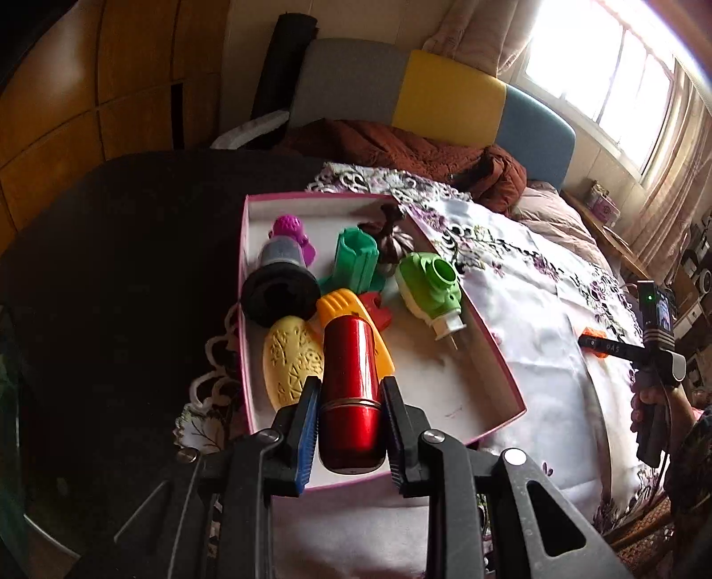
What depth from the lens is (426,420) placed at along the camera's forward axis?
0.088m

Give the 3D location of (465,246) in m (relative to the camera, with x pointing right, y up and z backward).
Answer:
(0.164, 0.092, -0.357)

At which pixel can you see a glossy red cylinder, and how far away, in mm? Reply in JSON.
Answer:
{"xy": [352, 356], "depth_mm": 108}

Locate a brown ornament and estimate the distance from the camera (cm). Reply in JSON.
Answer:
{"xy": [392, 236], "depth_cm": 25.6}

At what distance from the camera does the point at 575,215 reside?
24.16 inches

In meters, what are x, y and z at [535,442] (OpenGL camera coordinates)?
(0.165, -0.116, -0.182)

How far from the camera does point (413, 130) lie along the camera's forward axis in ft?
2.634

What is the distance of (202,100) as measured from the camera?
0.838 m

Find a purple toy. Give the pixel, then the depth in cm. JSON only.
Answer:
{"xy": [289, 227], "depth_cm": 23.7}

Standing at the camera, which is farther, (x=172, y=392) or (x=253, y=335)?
(x=253, y=335)

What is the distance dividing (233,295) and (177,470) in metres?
0.192

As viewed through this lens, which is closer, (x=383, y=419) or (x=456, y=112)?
(x=383, y=419)

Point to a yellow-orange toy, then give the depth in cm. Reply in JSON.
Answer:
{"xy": [341, 303], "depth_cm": 18.4}

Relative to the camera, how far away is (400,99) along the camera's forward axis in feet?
2.429

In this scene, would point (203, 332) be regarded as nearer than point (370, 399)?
No

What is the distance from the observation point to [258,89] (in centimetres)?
81.4

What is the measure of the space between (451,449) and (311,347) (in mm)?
123

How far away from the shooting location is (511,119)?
0.697 m

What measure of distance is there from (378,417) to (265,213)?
11.19 inches

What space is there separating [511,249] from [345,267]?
1.062 ft

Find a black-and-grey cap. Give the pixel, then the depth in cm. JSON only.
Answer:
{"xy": [281, 290], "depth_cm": 19.2}

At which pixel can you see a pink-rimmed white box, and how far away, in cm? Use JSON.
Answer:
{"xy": [490, 343], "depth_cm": 20.6}

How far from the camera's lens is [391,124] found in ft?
2.628
